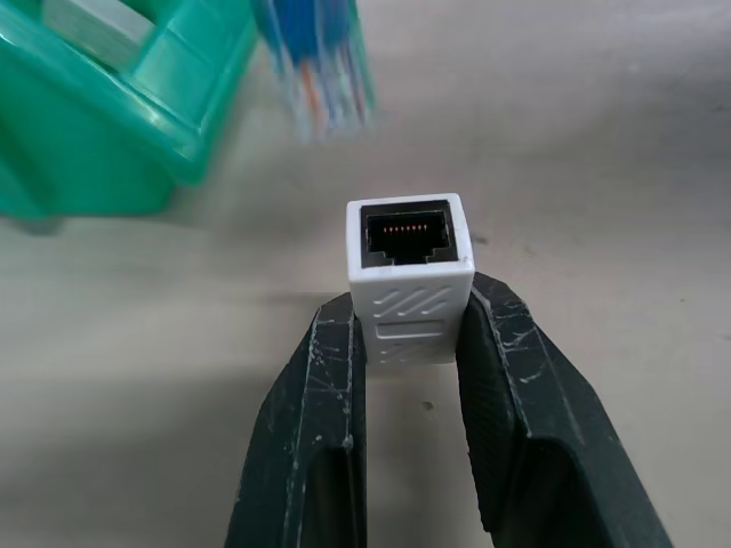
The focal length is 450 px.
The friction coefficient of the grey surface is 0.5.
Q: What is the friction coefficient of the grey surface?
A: The grey surface has a friction coefficient of 0.5.
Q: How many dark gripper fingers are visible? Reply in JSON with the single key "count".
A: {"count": 2}
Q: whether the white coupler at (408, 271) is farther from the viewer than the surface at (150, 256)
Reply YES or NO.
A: NO
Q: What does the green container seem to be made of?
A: Shiny plastic
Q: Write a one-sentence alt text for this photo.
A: A gripper holds a small white block with a network socket on top, over a grey surface near a green container.
